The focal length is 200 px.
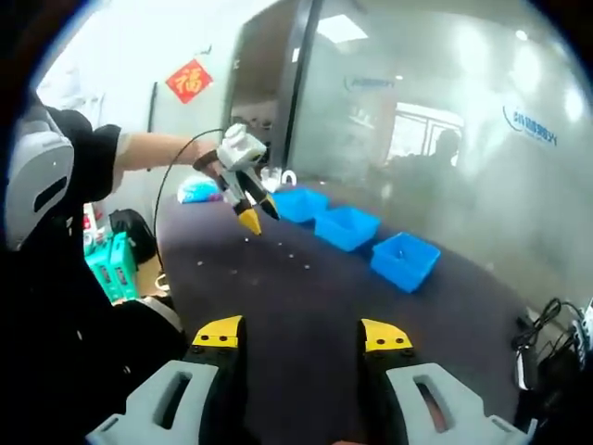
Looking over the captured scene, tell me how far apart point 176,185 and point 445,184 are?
6.285 feet

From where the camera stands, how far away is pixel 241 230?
0.47m

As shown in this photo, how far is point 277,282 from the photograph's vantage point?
12.77 inches

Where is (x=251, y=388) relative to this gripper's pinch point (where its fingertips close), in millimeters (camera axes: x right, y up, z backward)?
(-71, -118, -27)

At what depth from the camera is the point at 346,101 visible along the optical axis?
697mm

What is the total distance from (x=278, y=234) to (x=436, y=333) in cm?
40.4

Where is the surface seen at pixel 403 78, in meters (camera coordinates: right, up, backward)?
(0.354, 0.550, -0.494)

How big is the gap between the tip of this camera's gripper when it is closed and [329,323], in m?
0.16

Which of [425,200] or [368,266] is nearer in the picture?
[368,266]

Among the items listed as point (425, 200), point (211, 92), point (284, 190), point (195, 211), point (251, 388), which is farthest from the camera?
point (211, 92)

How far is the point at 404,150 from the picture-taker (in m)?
0.60

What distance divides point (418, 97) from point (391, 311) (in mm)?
675

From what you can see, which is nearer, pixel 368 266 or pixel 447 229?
pixel 368 266

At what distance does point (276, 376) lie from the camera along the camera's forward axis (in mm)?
174

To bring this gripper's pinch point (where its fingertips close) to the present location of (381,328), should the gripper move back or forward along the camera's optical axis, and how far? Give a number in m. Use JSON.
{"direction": "back", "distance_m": 0.041}

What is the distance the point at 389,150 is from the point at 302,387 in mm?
729

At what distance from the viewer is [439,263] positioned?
0.45 metres

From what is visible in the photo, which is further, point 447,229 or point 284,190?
point 284,190

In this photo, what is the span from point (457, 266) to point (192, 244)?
69.8 cm

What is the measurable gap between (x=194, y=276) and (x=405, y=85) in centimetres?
84.1

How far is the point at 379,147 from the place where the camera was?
0.66 meters

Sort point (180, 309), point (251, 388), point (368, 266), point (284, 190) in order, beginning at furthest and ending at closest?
point (284, 190)
point (368, 266)
point (180, 309)
point (251, 388)

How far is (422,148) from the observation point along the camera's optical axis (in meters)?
0.55

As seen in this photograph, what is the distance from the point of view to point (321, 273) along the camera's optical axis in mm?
362

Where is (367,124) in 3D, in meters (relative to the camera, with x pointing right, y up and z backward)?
(0.238, 0.409, -0.667)

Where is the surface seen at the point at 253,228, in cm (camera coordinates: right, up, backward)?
(-9.5, 0.1, -34.2)

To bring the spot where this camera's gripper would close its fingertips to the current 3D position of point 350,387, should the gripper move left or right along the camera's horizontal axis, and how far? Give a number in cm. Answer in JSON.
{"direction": "right", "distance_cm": 4.0}
